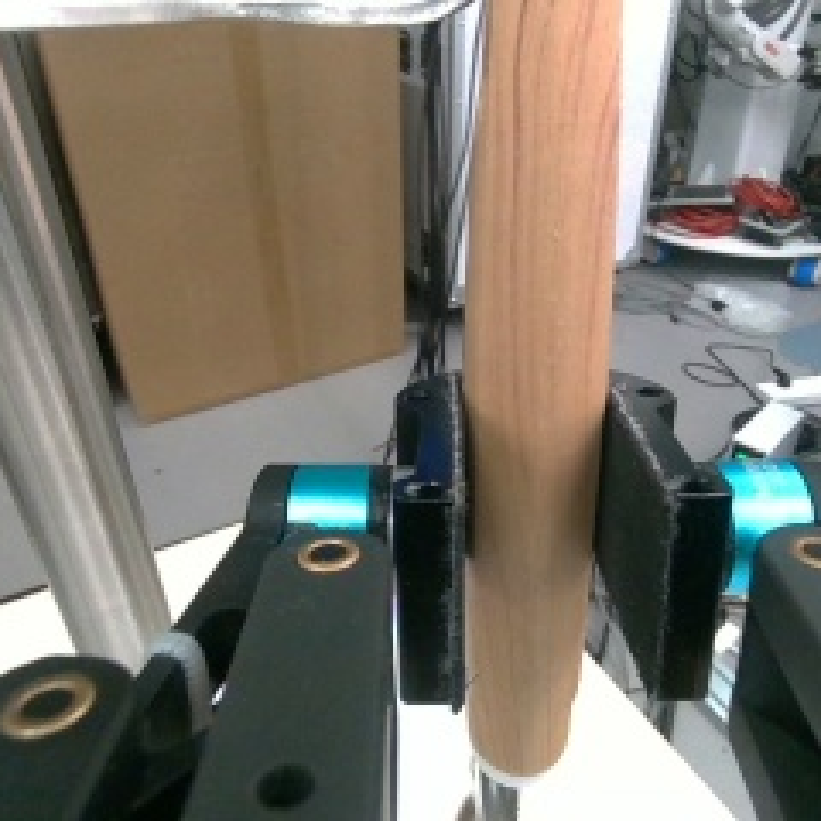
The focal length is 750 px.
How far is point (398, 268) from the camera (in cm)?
192.1
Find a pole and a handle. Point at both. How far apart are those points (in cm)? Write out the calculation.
Pole: pixel (18, 343), depth ~ 10.0 cm
Handle: pixel (542, 309), depth ~ 8.8 cm
Difference in the image plane ~ 6.9 cm
Depth difference = 10.0 - 8.8 = 1.2 cm
Total distance = sqrt(difference in the image plane**2 + depth difference**2) = sqrt(6.9**2 + 1.2**2) = 7.0 cm
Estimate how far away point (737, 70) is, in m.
2.48
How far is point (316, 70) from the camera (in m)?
1.57
